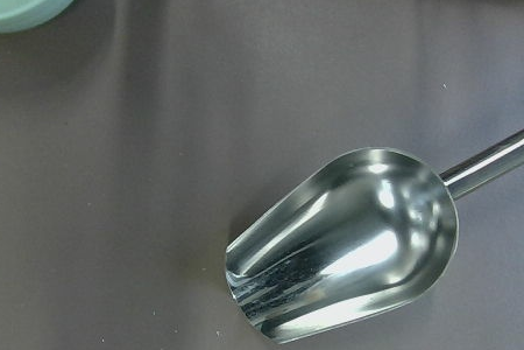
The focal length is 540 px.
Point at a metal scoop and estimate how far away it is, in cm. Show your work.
Pixel: (360, 240)
Opposite edges: (371, 148), (451, 254)
Span in the image = sqrt((451 - 371)**2 + (254 - 148)**2) = 133 px
Actual span ~ 7.9 cm
Distance = focal length * actual span / span in the image = 540 * 7.9 / 133 = 32.1 cm
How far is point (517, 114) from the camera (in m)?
0.36
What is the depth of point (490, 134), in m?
0.36
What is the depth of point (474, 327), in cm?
35.9
